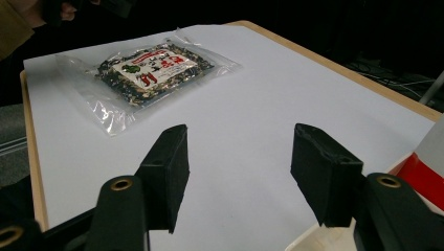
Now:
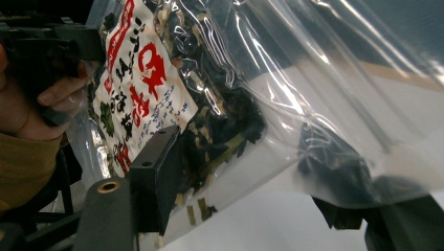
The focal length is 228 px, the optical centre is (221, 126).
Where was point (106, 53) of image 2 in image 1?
moved
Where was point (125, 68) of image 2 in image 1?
moved
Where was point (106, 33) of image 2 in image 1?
moved
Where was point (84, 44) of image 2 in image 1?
moved
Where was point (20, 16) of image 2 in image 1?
out of view
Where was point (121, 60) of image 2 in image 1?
moved
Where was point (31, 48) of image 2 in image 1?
out of view
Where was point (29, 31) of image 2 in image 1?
out of view
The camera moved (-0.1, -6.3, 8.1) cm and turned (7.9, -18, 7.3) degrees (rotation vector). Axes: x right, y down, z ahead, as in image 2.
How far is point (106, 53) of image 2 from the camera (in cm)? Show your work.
Match in image 1: it moved, so can't triangulate
Depth by eye ≈ 17.2 cm
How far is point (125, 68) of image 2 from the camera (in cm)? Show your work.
Match in image 1: it moved, so can't triangulate
Depth by eye ≈ 16.1 cm
